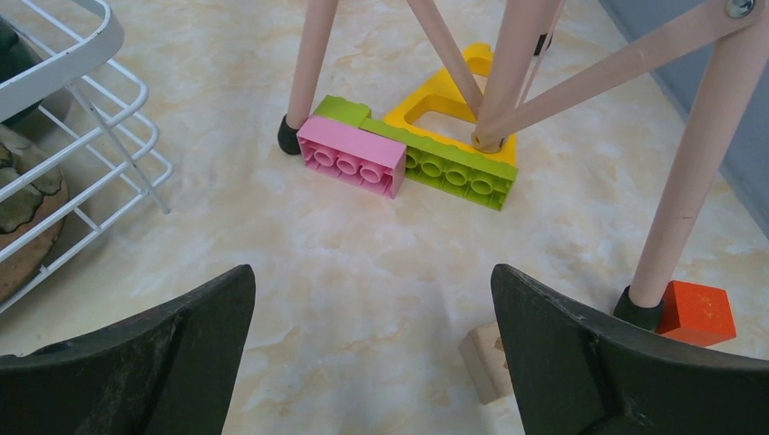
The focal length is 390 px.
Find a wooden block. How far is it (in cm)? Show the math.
Location: (484, 363)
Edge pixels: (476, 327), (494, 401)
Apparent size = sqrt((494 - 476)**2 + (401 - 327)**2) = 76 px
Real size ~ 3.2 cm
Distance = focal length * real size / apparent size = 390 * 3.2 / 76 = 16.4 cm
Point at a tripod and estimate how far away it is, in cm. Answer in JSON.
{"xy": [312, 63], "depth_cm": 20.6}
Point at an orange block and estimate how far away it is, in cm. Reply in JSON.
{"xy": [696, 313], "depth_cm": 18.4}
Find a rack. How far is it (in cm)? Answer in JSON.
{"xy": [100, 41], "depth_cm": 14.8}
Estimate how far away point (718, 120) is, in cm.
12.3
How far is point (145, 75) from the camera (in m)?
0.31
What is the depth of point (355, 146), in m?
0.23
